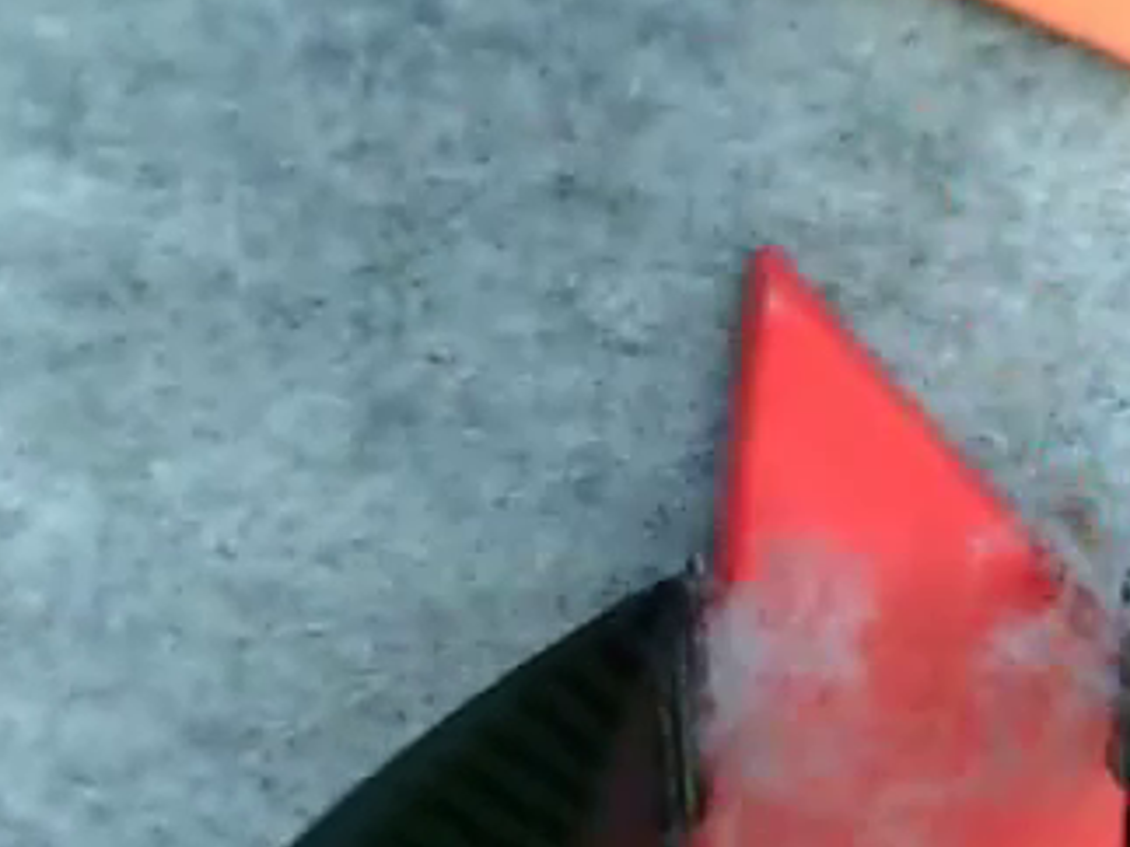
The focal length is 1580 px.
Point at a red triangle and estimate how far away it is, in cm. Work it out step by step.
Location: (911, 789)
Endpoints: (707, 701), (1106, 745)
Span in the image = sqrt((1106 - 707)^2 + (745 - 701)^2) = 401 px
Actual span ≈ 3.0 cm
Depth = focal length * actual span / span in the image = 1580 * 3.0 / 401 = 11.8 cm
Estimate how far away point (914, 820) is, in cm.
12.0
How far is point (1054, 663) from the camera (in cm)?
11.6
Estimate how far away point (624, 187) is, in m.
0.11
